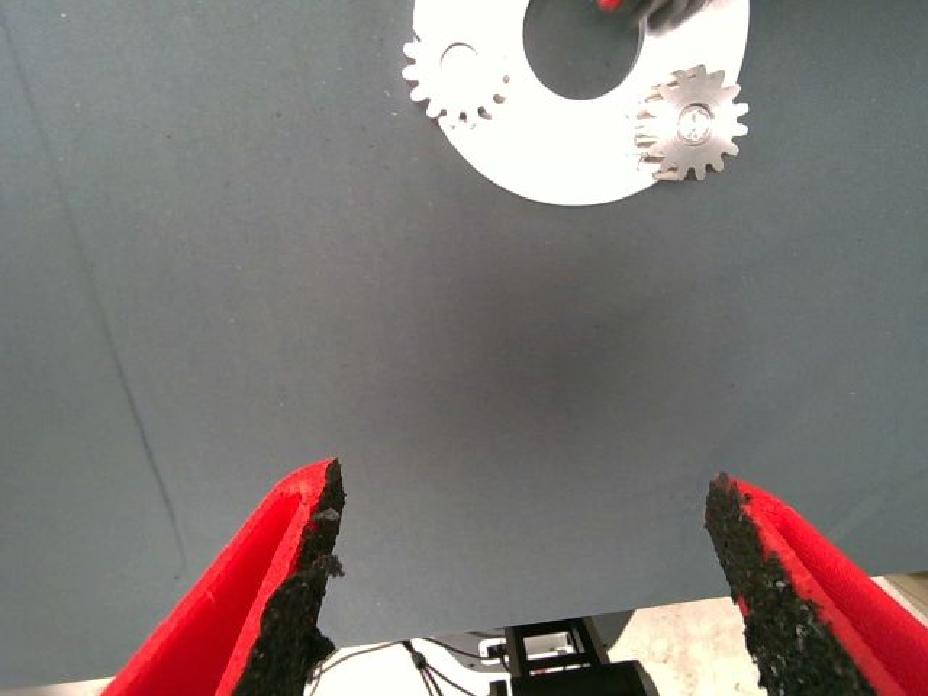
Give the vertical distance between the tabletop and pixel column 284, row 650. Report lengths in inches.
It's 8.5 inches up.
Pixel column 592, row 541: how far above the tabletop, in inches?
It's 0.0 inches up.
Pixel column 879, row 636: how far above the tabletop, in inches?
It's 8.7 inches up.
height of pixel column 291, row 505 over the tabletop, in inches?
It's 7.7 inches up.
